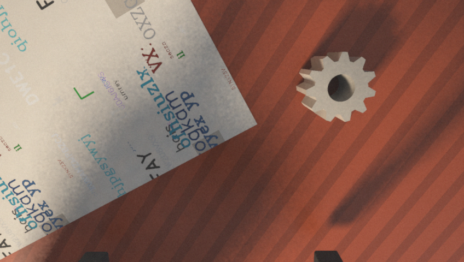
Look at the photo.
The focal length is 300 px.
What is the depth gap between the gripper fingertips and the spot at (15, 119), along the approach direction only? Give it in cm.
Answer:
Approximately 0.7 cm.
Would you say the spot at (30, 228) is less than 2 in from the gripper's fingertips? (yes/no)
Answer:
No.
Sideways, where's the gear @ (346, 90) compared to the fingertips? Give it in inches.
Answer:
That's 2.2 in right.
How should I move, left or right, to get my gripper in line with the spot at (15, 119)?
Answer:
The spot at (15, 119)? left.
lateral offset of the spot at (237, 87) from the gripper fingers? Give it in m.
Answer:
Maybe 0.012 m right.
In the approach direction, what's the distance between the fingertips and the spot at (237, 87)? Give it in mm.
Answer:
Estimated 8 mm.
